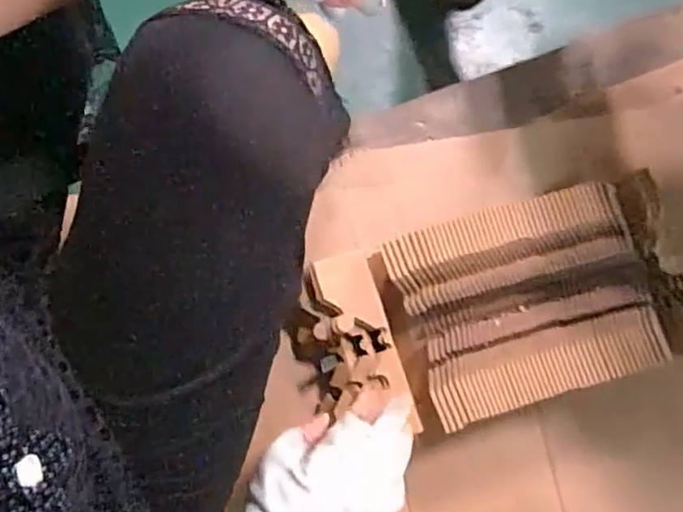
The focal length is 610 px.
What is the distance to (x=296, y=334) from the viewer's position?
0.556 metres

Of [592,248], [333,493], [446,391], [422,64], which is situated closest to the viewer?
[333,493]

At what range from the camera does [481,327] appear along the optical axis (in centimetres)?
55.3

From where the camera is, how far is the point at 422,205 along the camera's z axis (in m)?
0.608

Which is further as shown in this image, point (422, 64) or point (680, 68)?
point (422, 64)

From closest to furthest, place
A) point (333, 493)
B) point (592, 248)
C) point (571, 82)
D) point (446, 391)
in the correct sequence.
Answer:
point (333, 493) < point (446, 391) < point (592, 248) < point (571, 82)

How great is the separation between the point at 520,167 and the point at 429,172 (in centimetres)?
9.2

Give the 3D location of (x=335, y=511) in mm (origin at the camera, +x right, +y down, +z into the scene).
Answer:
(-5, 179, 432)

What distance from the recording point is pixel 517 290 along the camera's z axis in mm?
569

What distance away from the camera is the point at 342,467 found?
43.7cm

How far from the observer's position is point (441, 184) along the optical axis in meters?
0.612

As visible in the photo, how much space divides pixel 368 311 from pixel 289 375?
0.313 ft

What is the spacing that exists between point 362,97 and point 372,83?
2.5 centimetres

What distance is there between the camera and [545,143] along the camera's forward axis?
2.086 feet

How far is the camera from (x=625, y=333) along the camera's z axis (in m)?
0.539

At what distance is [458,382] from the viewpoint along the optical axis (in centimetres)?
51.2

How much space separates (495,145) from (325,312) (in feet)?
0.828

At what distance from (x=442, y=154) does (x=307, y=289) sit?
0.661 ft

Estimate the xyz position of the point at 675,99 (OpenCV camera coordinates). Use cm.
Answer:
(34.4, -16.4, 67.6)

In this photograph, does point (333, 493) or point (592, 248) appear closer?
point (333, 493)

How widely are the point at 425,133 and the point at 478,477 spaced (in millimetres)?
333

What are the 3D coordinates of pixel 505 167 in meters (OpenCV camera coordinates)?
(0.160, -0.087, 0.625)
